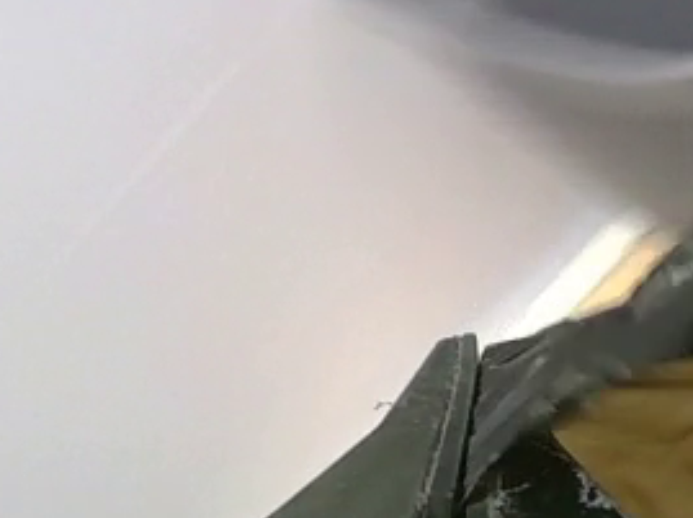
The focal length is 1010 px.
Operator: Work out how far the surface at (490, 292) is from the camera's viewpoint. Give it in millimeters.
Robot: It's roughly 583 mm from the lens.
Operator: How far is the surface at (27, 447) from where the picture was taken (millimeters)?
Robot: I'd say 512 mm.
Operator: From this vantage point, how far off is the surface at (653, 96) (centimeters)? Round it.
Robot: That's 24 cm.
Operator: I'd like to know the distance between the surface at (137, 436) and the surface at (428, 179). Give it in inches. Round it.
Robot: ~8 in
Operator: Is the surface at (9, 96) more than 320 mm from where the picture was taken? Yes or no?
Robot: yes
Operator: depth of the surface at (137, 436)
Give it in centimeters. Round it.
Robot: That's 54 cm.
